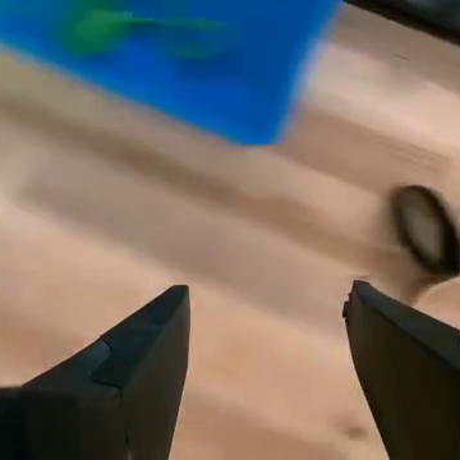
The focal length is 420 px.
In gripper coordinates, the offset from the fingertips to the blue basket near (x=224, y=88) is sixteen millimetres left, forty-eight millimetres up and one hundred fifty-five millimetres forward.
